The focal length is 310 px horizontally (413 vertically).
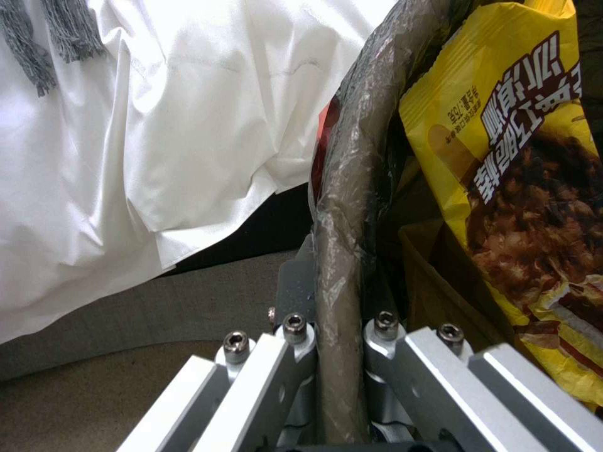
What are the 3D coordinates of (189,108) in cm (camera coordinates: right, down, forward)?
(-9.5, -7.6, 25.8)

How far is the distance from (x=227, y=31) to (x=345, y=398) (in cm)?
24.4

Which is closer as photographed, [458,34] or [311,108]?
[458,34]

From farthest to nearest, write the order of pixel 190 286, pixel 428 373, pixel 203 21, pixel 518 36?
pixel 190 286
pixel 203 21
pixel 518 36
pixel 428 373

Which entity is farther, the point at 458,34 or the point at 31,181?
the point at 31,181

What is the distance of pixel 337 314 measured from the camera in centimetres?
9.6

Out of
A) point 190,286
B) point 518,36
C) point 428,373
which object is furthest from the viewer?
point 190,286

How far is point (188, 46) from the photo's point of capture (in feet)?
0.822

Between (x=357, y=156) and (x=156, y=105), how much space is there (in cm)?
20.6

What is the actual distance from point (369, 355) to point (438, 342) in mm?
22

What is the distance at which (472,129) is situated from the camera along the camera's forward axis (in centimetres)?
13.3

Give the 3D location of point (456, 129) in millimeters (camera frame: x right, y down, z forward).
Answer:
(69, -33, 137)

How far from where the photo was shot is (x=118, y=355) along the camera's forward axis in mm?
579

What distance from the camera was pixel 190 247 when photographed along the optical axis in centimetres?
27.5

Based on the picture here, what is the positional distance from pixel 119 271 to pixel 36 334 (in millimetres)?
340

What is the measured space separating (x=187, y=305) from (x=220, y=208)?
11.03 inches

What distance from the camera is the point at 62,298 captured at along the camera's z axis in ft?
1.154

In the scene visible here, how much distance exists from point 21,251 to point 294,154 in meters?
0.289

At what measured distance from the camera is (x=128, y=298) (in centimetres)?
52.1

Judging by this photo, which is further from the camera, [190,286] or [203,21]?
[190,286]

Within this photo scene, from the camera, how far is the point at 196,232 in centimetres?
28.1

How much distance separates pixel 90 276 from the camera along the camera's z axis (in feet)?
1.129

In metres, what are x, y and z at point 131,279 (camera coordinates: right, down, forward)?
(-0.202, 0.046, 0.362)
